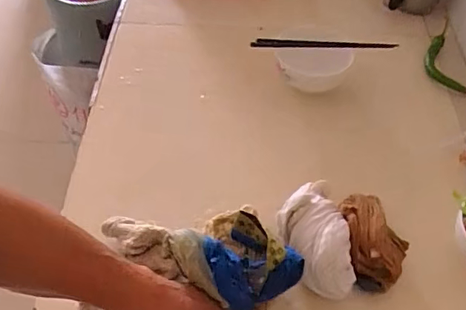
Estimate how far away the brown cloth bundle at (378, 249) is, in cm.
60.9
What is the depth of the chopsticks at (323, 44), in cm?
77.7
